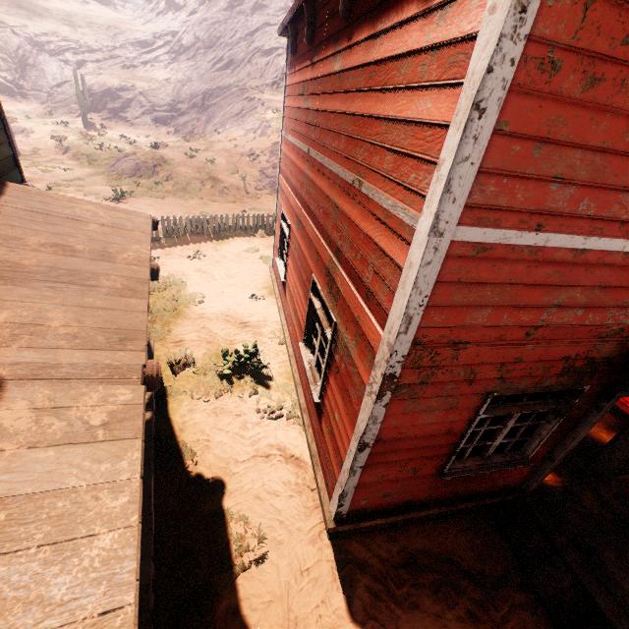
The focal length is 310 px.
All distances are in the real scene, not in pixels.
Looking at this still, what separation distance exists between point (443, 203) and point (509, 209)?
54 cm

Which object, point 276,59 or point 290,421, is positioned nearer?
point 290,421

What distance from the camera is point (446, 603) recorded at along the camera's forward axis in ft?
14.6

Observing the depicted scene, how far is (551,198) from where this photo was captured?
2.19 metres

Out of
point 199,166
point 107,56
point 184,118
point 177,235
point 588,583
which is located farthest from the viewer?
point 107,56

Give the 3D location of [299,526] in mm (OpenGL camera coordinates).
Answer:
(-242, -3367, -5000)

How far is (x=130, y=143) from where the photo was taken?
29.0 metres

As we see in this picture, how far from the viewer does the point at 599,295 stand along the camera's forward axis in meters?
2.88

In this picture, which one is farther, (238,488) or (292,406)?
(292,406)

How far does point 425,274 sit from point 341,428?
242 cm

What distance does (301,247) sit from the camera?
6180mm

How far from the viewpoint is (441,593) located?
452cm

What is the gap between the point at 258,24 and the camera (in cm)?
4250

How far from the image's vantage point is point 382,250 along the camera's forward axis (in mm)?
2844

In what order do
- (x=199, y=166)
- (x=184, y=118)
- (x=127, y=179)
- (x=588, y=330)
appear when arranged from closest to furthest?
(x=588, y=330) → (x=127, y=179) → (x=199, y=166) → (x=184, y=118)

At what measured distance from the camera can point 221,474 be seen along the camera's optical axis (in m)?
5.53

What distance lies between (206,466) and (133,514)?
4419 mm

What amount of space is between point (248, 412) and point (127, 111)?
1786 inches

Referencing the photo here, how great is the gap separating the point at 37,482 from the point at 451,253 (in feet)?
9.22

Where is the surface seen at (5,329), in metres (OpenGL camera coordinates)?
(-2.33, -0.11, -2.37)

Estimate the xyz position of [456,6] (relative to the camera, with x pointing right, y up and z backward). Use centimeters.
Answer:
(86, 186, -189)

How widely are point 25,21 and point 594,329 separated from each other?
68996mm

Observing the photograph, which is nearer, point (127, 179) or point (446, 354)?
point (446, 354)
